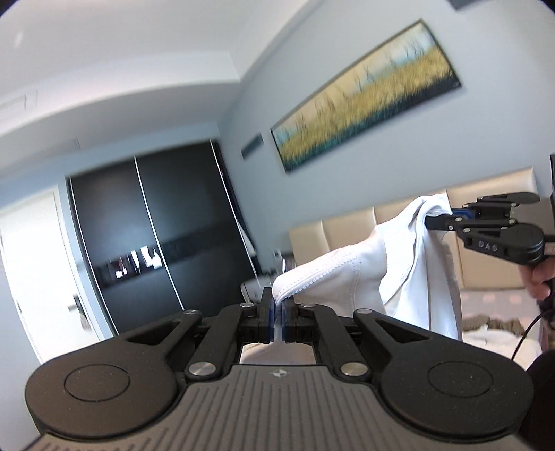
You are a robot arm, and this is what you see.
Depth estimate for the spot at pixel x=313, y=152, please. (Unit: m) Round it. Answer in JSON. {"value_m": 1.7}
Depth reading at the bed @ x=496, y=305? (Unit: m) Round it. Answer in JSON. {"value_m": 0.7}
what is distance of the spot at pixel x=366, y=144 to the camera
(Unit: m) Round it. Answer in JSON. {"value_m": 1.4}
